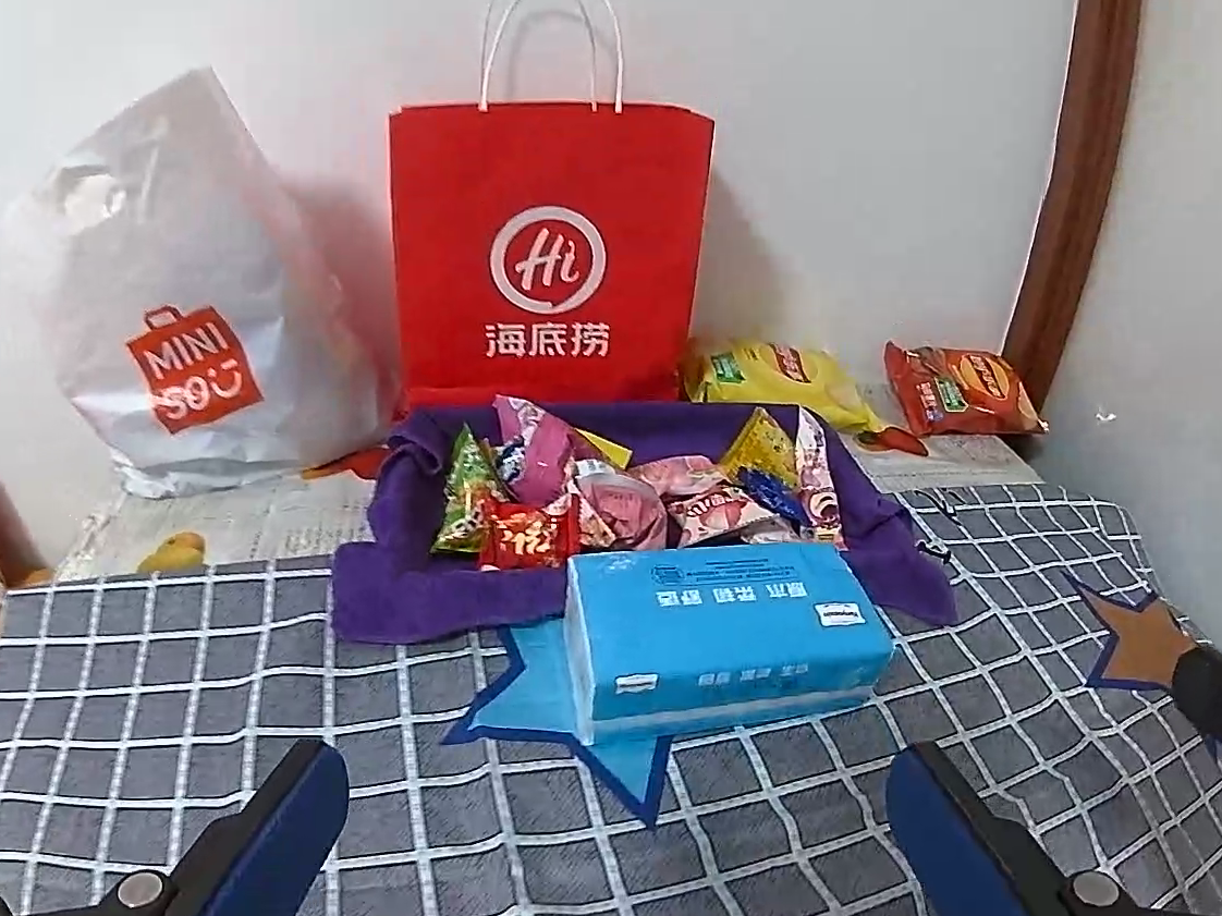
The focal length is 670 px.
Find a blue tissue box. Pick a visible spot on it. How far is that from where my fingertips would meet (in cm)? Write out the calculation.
Where the fingertips would meet: at (616, 734), depth ≈ 13.1 cm
Blue tissue box: at (734, 635), depth ≈ 31.1 cm
Forward = object depth - fingertip depth = 31.1 - 13.1 = 18.0 cm
Right of the fingertips ≈ 5.5 cm
Down from the fingertips ≈ 0.1 cm
Total distance = √(forward² + right² + down²) = √(18.0² + 5.5² + 0.1²) = 18.8 cm
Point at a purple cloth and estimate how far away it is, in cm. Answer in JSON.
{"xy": [395, 590], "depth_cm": 35.2}
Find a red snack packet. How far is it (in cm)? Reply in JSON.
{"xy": [952, 393], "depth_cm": 62.6}
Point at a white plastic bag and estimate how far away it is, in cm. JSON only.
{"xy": [190, 305], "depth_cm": 36.3}
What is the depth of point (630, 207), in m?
0.43
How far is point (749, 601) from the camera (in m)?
0.33
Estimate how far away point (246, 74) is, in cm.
37.6
